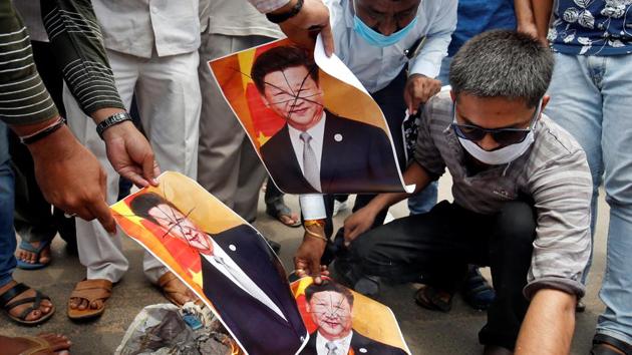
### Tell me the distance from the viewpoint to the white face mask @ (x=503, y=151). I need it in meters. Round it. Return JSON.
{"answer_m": 1.8}

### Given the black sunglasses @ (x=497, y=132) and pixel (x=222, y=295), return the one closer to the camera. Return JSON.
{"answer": "pixel (x=222, y=295)"}

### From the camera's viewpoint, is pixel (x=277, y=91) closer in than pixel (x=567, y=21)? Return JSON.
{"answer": true}

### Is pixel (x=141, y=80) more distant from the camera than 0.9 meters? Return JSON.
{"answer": true}

